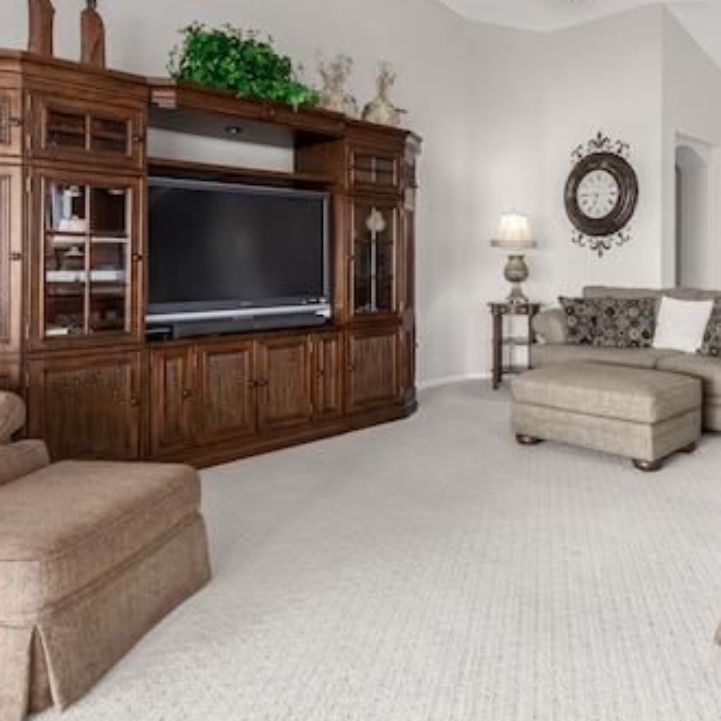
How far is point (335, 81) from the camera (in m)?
4.568
